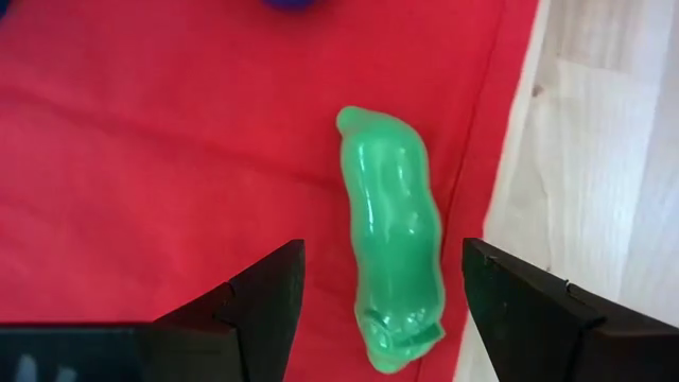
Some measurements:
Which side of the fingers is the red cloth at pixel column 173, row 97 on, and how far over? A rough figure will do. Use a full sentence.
Laterally, the red cloth lies away from the gripper tips by 0.08m to the left.
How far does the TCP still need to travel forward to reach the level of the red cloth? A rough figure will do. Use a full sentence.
Along the tool axis, the red cloth sits beyond the tool tip by 0.04m.
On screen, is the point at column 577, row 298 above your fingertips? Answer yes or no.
No.
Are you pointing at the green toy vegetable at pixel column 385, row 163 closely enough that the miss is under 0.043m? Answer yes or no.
Yes.
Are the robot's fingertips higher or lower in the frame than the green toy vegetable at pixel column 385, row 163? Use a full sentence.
The robot's fingertips are lower in the frame.
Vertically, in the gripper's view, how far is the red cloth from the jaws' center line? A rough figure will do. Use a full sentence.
Measured in the wrist cam image, the red cloth's vertical distance from the end effector's aim line is 0.05m up.
